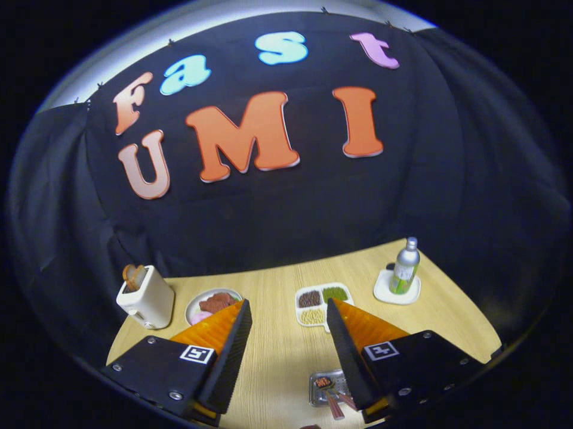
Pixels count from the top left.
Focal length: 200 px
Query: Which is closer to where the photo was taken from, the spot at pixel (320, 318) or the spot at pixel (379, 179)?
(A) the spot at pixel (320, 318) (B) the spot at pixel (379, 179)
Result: A
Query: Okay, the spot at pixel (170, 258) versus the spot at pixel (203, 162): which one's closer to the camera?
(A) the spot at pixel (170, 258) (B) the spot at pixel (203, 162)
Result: B
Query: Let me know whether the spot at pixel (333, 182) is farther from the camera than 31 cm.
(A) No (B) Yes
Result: B
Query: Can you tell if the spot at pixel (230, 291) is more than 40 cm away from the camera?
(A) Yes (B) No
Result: A
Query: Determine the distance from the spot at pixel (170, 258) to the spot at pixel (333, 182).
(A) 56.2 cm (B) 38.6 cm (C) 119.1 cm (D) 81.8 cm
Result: D
